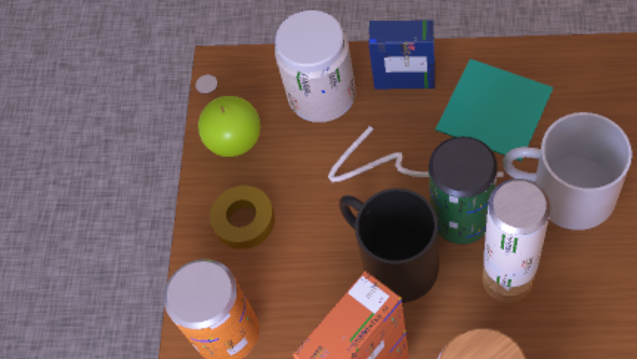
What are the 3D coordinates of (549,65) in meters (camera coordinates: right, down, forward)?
(0.267, -0.132, 1.064)

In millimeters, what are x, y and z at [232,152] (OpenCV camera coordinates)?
(-92, -29, 1028)

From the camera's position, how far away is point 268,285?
0.985 m

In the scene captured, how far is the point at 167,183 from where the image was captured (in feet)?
6.755

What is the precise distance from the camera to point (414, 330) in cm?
94.3

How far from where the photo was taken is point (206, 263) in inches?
34.31

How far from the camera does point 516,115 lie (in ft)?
3.398

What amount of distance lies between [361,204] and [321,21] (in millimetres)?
209

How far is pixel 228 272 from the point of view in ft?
2.843

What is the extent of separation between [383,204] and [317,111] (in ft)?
0.557

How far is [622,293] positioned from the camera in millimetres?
931

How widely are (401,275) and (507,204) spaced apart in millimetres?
149

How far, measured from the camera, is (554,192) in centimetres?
92.0

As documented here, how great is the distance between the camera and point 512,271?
0.851 metres

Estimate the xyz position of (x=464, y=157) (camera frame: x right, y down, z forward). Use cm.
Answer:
(14.0, -2.1, 88.7)
